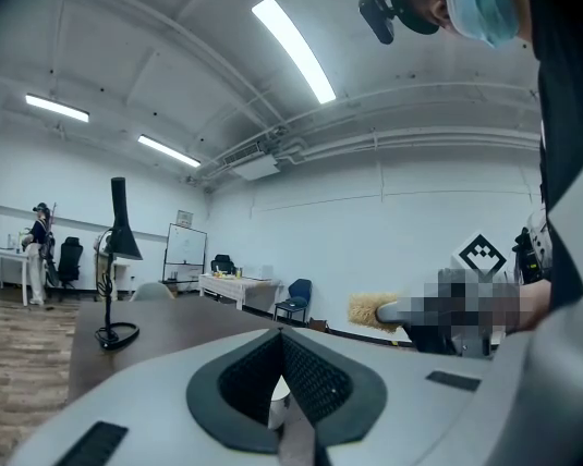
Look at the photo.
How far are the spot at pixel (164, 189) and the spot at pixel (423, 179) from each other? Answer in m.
5.39
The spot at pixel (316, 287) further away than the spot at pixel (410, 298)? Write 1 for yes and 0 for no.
1
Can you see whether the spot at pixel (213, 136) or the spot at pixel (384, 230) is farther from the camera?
spot at pixel (213, 136)
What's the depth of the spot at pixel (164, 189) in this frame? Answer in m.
3.47
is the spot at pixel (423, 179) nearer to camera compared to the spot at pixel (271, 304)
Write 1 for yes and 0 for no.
1
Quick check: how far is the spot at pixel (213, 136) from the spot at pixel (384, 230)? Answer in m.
3.55
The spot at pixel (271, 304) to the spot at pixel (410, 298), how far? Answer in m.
3.04
